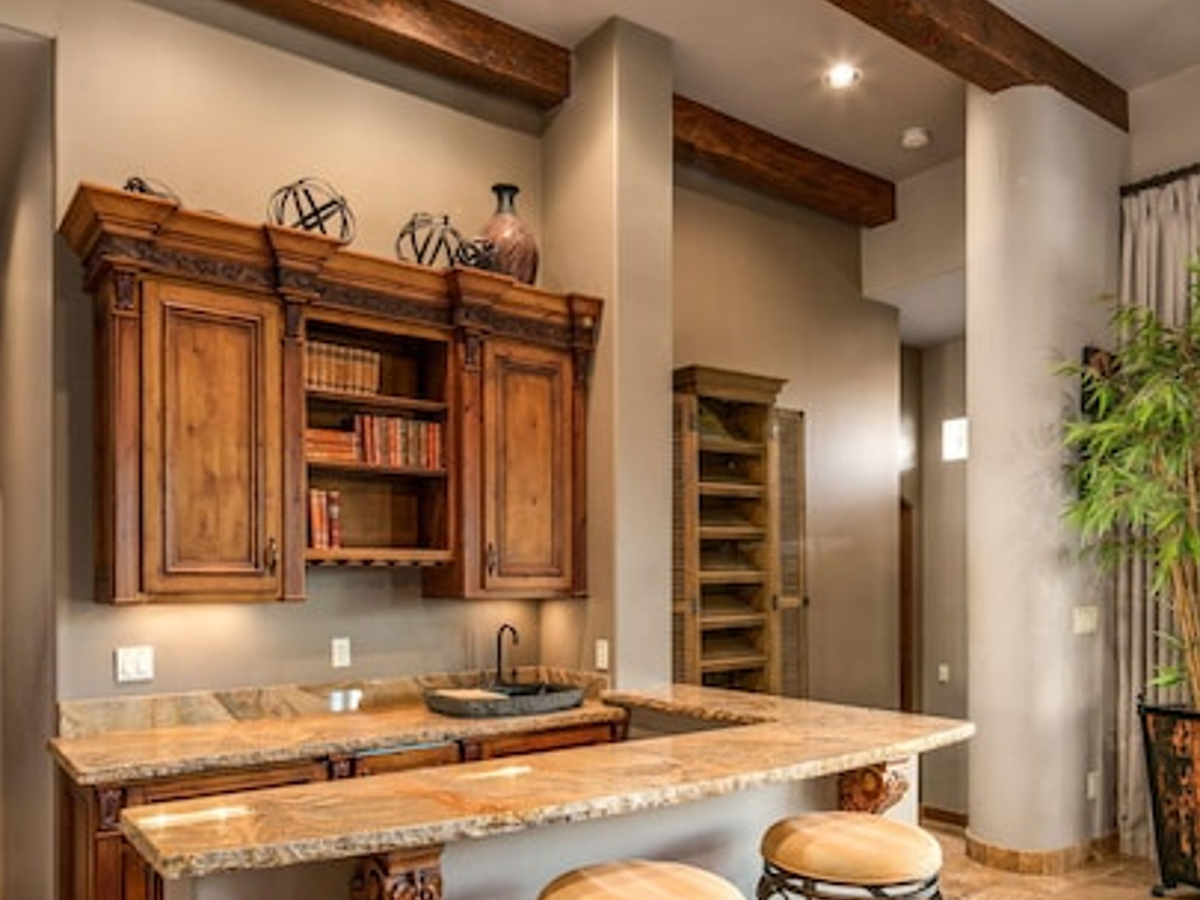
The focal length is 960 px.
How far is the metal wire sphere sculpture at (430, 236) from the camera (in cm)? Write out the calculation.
Edges: (395, 240), (477, 250)
Real size ≈ 35.4 cm
Size in the image = sqrt((477 - 395)^2 + (250 - 240)^2) = 83 px
Depth = focal length * real size / size in the image = 960 * 35.4 / 83 = 409.4 cm
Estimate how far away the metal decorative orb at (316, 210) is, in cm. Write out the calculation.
Edges: (268, 200), (354, 222)
Real size ≈ 35.3 cm
Size in the image = sqrt((354 - 268)^2 + (222 - 200)^2) = 89 px
Depth = focal length * real size / size in the image = 960 * 35.3 / 89 = 380.8 cm
